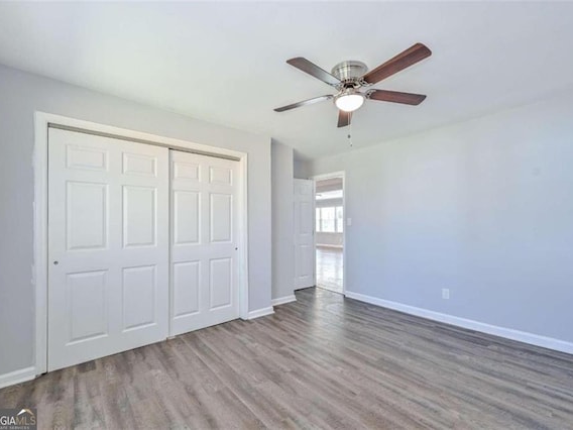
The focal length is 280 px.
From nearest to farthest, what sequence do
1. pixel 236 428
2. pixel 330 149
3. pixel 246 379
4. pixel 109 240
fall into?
pixel 236 428
pixel 246 379
pixel 109 240
pixel 330 149

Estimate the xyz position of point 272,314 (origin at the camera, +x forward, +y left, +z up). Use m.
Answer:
(3.77, 0.18, -1.35)

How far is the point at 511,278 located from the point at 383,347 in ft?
5.23

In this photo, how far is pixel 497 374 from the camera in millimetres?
2215

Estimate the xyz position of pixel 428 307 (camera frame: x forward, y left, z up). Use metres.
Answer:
(3.58, -1.87, -1.21)

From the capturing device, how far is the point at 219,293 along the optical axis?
137 inches

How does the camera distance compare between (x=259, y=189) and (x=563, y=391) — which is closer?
(x=563, y=391)

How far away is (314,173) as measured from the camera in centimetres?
537

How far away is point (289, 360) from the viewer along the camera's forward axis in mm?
2528

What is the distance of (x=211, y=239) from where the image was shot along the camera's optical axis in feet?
11.3

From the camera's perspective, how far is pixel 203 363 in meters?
2.50

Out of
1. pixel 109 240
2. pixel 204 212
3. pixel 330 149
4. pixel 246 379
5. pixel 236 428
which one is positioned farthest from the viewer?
pixel 330 149

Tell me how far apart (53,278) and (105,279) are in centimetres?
37

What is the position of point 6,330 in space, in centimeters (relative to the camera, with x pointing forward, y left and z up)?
(219, 213, -88)

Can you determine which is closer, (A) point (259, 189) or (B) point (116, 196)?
(B) point (116, 196)

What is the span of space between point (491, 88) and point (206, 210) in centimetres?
317

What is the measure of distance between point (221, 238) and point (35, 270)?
171cm

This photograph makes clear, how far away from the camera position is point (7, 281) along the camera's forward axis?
2.20 metres

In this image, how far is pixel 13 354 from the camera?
2.21m

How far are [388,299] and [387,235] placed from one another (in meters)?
0.93

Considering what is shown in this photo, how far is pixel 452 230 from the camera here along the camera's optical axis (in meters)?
3.38

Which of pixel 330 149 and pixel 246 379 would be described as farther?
pixel 330 149

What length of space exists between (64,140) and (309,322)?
3152 millimetres
